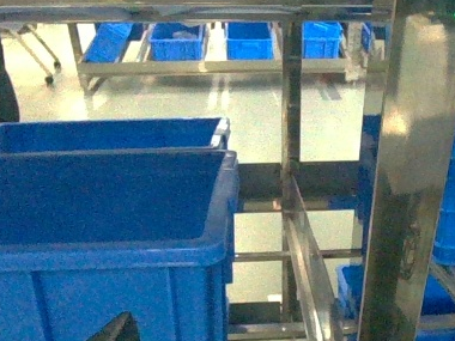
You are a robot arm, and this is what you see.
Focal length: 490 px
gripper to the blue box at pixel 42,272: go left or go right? From what I can see, left.
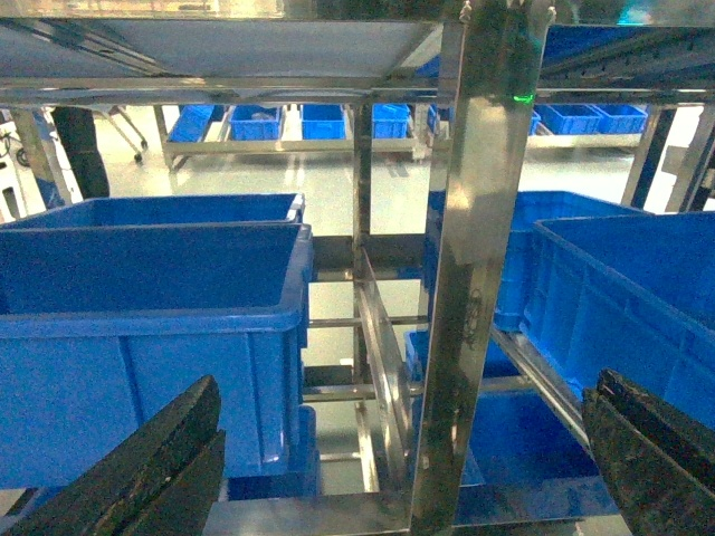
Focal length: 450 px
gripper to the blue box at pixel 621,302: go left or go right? From what I can see, right.
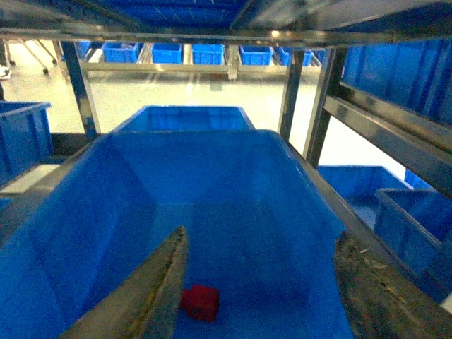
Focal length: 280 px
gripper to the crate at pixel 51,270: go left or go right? From what I can see, left.
